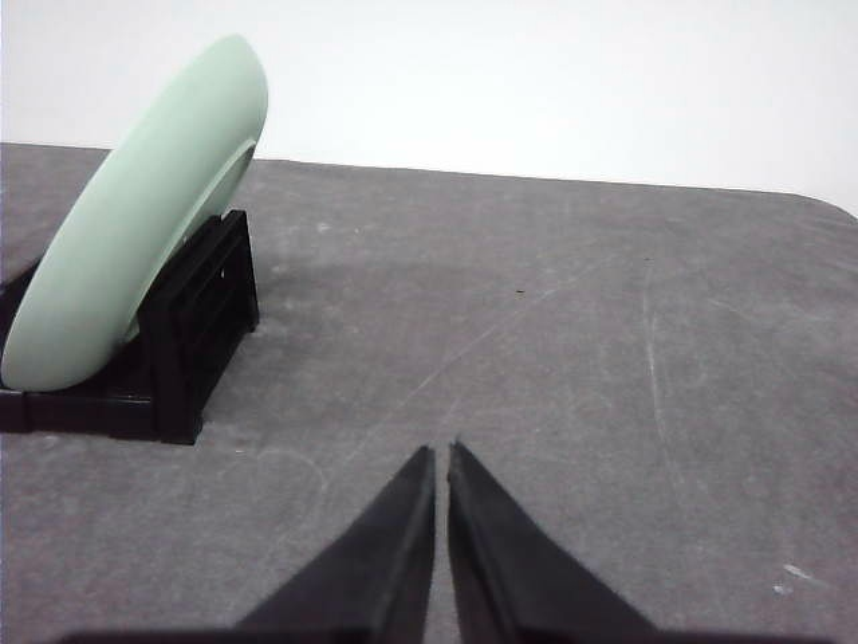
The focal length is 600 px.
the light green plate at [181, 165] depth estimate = 9.3 inches
